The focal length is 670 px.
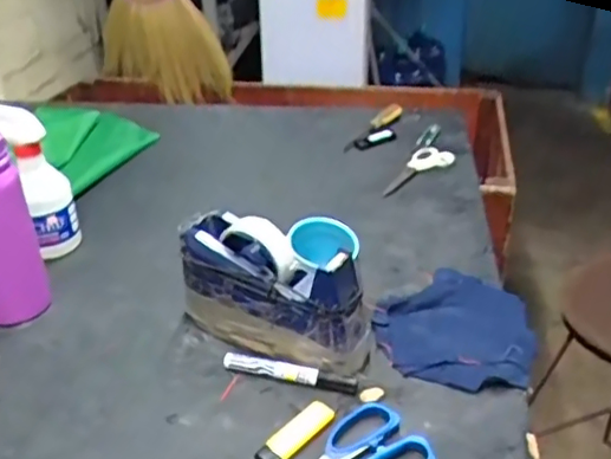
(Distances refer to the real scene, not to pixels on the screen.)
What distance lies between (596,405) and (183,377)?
4.562 ft

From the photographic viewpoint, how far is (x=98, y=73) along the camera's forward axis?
81.96 inches

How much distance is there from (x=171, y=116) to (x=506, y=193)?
0.677 m

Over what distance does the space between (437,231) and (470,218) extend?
0.170 feet

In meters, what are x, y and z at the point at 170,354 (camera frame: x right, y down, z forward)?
(-0.138, 0.128, 0.678)

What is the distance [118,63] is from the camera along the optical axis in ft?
6.576

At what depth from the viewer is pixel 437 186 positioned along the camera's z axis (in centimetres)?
101.2

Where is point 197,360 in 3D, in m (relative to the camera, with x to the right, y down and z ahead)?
(-0.109, 0.132, 0.672)

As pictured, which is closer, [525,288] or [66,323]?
[66,323]

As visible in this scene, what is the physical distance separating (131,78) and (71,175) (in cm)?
103.3

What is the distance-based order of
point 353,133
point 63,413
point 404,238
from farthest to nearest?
point 353,133 → point 404,238 → point 63,413

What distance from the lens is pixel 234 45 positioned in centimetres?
232.3

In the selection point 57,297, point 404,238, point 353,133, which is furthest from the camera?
point 353,133

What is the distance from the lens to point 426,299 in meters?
0.727

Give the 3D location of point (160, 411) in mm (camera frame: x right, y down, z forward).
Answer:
(-134, 168, 612)

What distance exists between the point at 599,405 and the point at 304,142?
1114mm

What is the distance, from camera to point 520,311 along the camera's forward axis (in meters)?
0.704

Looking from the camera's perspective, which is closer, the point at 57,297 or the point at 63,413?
the point at 63,413

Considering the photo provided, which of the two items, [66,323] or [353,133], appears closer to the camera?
[66,323]

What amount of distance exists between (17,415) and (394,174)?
0.689 meters

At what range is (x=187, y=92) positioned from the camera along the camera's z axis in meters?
1.929

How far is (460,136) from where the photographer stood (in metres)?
1.172

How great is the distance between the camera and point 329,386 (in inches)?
24.84
